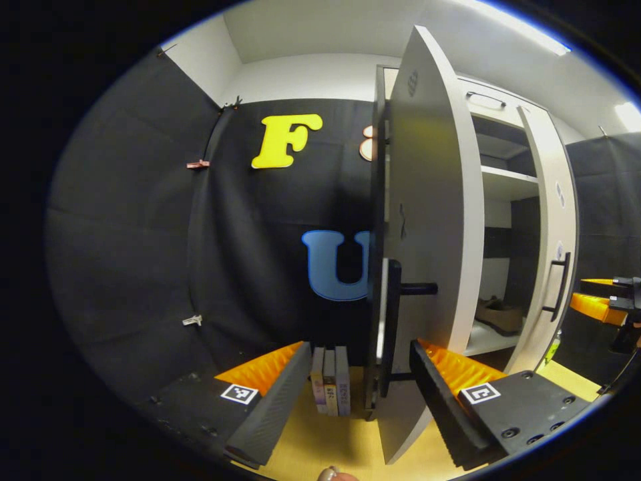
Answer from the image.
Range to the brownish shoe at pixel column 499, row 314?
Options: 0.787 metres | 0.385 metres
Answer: 0.385 metres
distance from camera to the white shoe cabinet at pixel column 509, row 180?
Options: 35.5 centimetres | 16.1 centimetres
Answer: 35.5 centimetres
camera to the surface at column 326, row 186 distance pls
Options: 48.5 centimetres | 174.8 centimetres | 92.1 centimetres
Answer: 92.1 centimetres
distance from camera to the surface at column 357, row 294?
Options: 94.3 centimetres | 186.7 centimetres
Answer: 94.3 centimetres
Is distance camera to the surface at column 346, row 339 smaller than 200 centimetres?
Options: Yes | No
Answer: Yes
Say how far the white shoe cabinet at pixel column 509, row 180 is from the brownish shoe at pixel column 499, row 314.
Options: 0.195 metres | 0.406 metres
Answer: 0.406 metres
